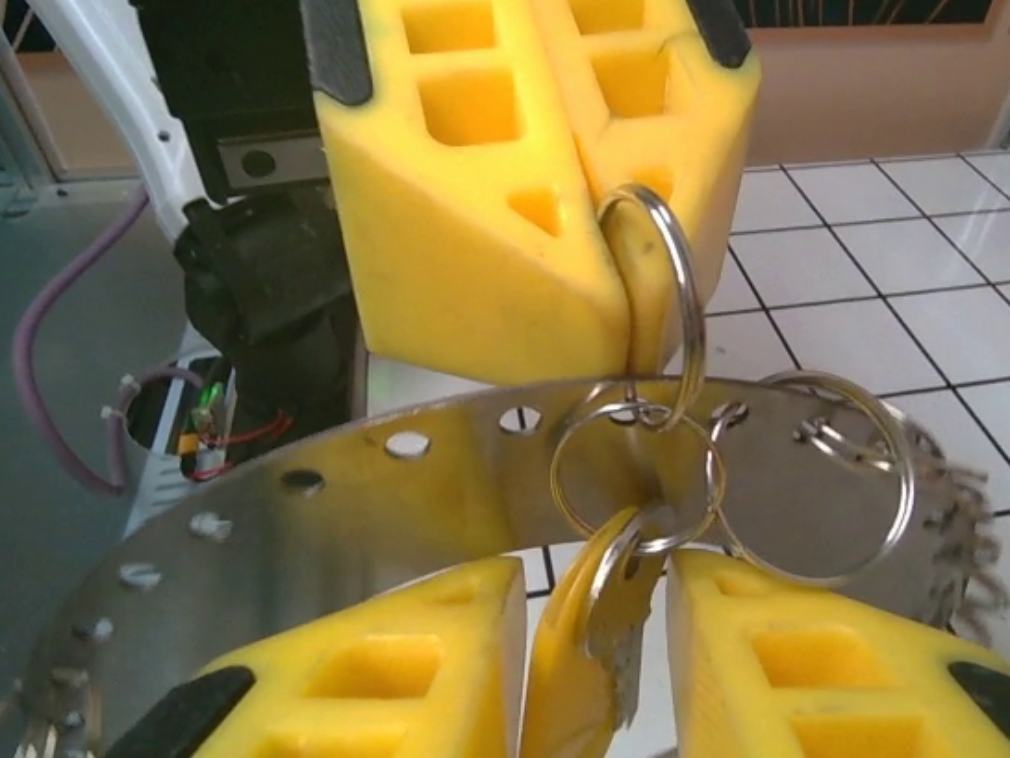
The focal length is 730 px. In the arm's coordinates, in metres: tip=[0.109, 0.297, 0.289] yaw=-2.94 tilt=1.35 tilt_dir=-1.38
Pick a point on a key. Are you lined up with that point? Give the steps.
Key: at (590, 666)
Going straight down, the gripper lands at: (595, 591)
Offset right in the picture: about -0.001 m
Offset up in the picture: about -0.011 m
Picture right, in the arm's axes = (cos(yaw), sin(yaw)) = (cos(-2.94), sin(-2.94)) = (-0.980, -0.200)
Picture up, in the arm's axes = (-sin(yaw), cos(yaw)) = (0.200, -0.980)
Move = offset right * picture right + offset up * picture up = -0.001 * (-0.980, -0.200) + (-0.011) * (0.200, -0.980) = (-0.001, 0.011) m
Target = tip + move = (0.109, 0.297) + (-0.001, 0.011) = (0.108, 0.308) m
Distance to move = sqrt((-0.001)^2 + 0.011^2) = 0.011 m
Lined up (within 0.02 m)? 0.011 < 0.02, so yes
